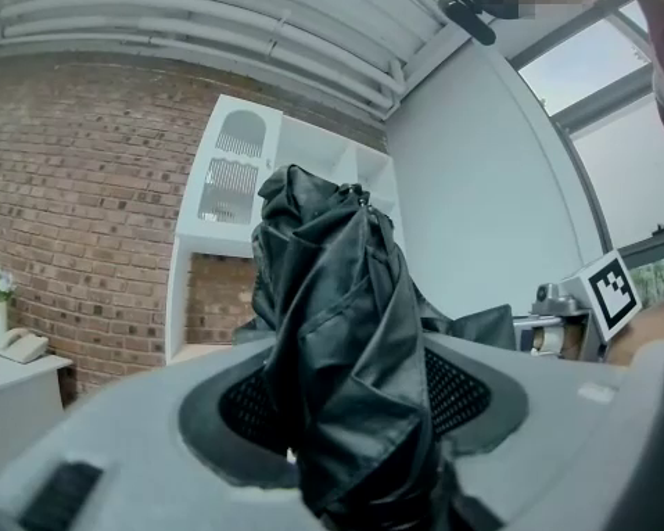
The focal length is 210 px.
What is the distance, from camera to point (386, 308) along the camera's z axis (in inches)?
3.76

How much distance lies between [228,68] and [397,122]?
144.9 cm

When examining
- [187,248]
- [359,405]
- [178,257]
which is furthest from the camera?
[187,248]

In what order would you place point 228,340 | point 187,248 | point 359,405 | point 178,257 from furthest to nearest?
1. point 228,340
2. point 187,248
3. point 178,257
4. point 359,405

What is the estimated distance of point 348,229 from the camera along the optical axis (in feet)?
0.326

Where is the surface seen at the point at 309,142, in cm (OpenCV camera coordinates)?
(-13.1, -67.5, 102.9)

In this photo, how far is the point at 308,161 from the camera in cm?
116.0

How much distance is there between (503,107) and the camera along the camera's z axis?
77.7 cm

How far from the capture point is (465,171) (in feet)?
3.475

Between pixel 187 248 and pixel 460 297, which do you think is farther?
pixel 460 297

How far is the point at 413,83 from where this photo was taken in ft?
4.133

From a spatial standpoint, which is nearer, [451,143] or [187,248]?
[187,248]

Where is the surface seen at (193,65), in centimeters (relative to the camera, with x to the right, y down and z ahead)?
(-99.3, -131.4, 90.9)

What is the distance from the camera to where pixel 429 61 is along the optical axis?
3.414 ft

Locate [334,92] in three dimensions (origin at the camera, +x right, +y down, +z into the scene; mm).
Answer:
(1, -1287, 1249)

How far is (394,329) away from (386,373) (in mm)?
20

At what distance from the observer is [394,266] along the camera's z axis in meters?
0.098

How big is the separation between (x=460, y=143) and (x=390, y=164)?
501mm

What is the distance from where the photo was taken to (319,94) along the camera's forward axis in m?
1.334

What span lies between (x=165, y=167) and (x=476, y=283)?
1.763m

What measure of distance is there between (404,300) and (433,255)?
1.338 metres

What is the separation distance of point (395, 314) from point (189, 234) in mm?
730
